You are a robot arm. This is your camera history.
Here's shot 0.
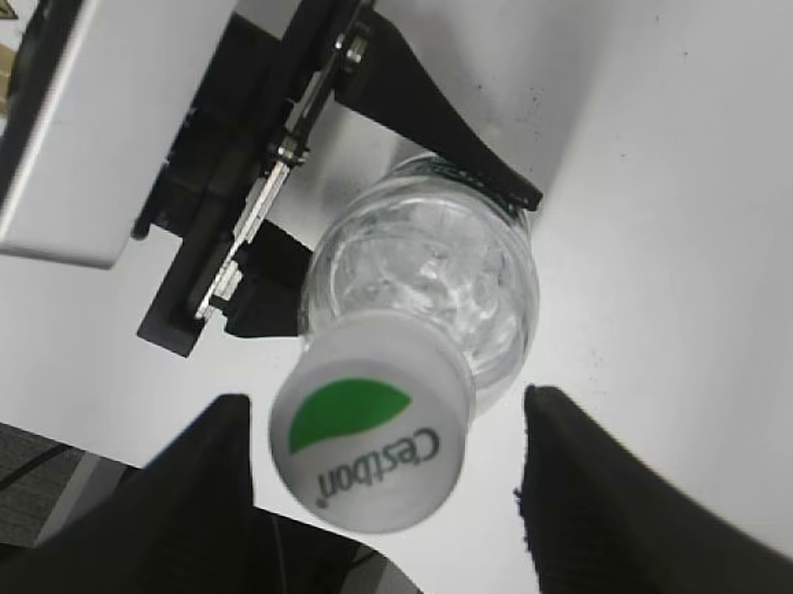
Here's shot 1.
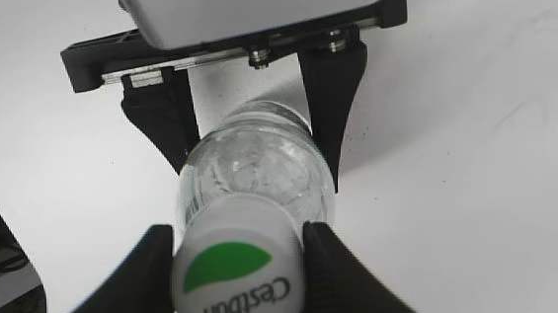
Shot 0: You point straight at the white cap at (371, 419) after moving 0.3 centimetres left and 1.9 centimetres up.
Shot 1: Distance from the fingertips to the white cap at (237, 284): 2.1 centimetres.
